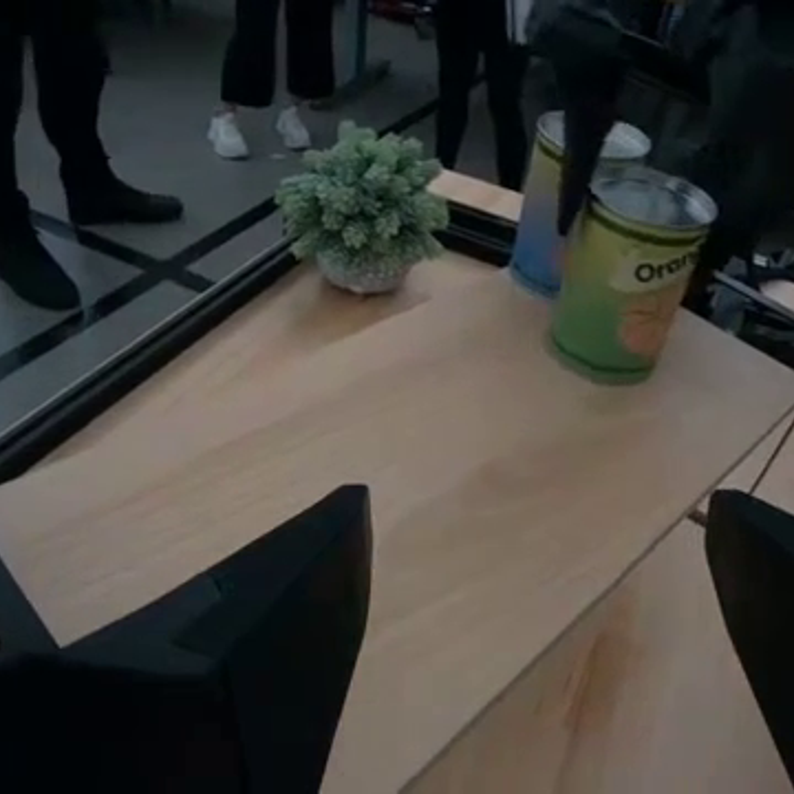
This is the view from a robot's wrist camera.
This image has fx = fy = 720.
The off-center distance of the can seen at (x=627, y=279) from the gripper centerline is 5.9 cm right.
The forward distance from the fingertips along the approach axis to the can seen at (x=627, y=279) is 26.6 cm.
